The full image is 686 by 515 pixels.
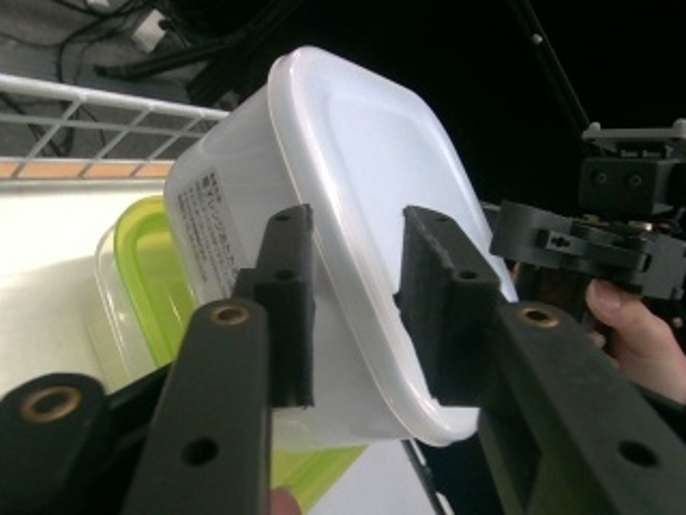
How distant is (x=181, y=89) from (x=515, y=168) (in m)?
0.961

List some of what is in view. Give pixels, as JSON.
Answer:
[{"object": "green-rimmed container", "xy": [153, 267]}]

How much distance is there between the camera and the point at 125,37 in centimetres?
129.1

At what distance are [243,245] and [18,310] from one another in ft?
0.267

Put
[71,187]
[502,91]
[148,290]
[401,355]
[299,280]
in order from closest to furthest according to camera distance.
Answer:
1. [299,280]
2. [401,355]
3. [148,290]
4. [71,187]
5. [502,91]

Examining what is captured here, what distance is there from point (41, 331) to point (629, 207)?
0.955ft

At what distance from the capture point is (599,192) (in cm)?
27.8

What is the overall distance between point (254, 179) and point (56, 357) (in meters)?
0.091

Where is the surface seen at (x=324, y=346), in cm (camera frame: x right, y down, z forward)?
(-0.5, 2.3, 11.9)

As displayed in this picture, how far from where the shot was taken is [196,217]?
0.141 meters

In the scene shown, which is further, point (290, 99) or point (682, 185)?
point (682, 185)

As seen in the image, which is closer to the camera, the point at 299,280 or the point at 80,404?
the point at 80,404

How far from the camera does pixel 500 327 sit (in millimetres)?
73

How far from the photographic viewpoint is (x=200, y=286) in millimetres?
142

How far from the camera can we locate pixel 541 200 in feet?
3.936

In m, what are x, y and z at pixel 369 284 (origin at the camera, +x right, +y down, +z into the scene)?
(0.006, 0.007, 0.115)

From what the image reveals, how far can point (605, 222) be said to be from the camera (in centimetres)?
28.0

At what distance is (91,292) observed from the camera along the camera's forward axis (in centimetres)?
16.8
